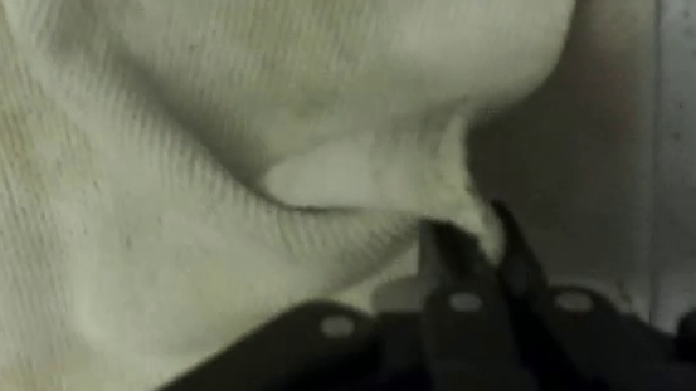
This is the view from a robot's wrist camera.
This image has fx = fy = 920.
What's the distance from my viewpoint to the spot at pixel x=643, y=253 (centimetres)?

22.1 cm

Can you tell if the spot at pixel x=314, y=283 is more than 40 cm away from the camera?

no

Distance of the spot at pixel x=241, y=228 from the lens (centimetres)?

20.1 cm

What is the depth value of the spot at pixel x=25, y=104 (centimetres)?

20.0 cm

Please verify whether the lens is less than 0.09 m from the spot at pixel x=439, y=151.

no

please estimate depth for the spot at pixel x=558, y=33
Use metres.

0.192 m

